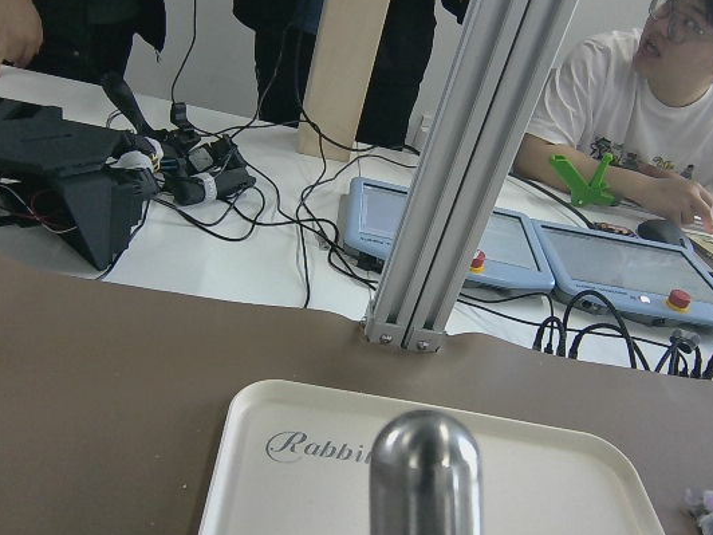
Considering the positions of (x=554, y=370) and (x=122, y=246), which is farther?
(x=122, y=246)

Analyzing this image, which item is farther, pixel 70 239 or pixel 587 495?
pixel 70 239

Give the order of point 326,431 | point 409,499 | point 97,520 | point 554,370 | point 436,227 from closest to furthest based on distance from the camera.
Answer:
point 409,499 → point 97,520 → point 326,431 → point 436,227 → point 554,370

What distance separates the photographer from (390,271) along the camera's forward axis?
1.650 feet

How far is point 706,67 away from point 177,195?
0.96 m

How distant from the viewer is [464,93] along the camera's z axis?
1.375ft

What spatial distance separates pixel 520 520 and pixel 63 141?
0.57 meters

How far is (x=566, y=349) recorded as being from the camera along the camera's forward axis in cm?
74.4

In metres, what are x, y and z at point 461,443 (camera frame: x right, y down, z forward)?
(0.022, 0.037, 0.130)

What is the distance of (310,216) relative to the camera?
0.92 meters

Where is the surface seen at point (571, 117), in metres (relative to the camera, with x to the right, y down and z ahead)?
(0.440, -0.307, 1.255)

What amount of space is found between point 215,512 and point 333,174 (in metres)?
0.75

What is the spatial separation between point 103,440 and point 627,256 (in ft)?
2.79

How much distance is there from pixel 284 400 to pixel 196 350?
81mm

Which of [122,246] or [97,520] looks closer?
[97,520]

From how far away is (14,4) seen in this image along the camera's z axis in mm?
1069

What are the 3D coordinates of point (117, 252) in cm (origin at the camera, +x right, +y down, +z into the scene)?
(-27.0, -1.7, 71.5)

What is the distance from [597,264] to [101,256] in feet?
2.28

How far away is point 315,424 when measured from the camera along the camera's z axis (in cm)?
44.6

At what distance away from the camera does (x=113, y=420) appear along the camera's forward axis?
411 mm

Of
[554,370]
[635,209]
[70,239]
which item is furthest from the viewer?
[635,209]

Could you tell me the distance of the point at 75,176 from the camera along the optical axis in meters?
0.63

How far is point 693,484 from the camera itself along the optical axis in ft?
1.60
